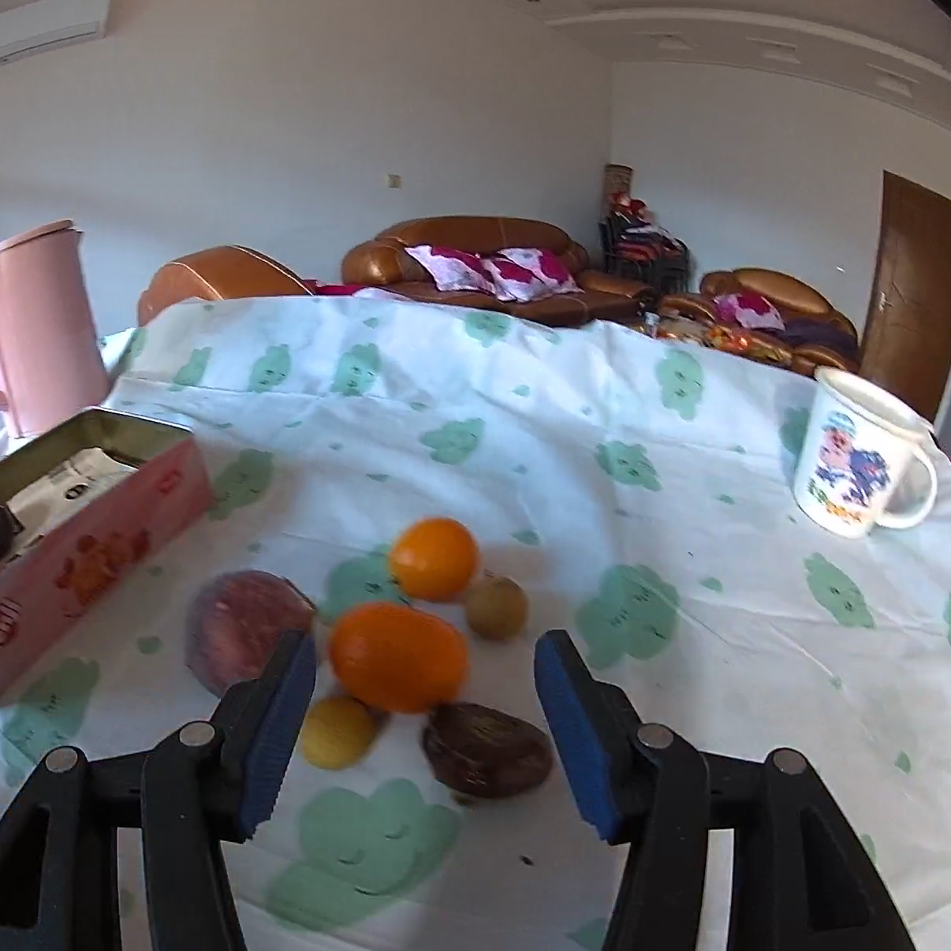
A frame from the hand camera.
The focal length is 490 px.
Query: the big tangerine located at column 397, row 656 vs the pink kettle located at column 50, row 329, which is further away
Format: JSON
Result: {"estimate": "pink kettle"}
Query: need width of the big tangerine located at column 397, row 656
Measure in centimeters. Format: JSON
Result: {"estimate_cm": 4.7}
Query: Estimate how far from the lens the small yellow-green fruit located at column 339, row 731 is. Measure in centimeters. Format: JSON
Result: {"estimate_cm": 14.3}
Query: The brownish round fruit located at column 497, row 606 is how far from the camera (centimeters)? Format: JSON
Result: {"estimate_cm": 18.9}
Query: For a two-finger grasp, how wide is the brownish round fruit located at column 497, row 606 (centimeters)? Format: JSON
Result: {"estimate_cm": 2.5}
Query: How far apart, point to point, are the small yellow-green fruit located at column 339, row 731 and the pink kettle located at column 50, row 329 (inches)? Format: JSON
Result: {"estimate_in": 19.1}
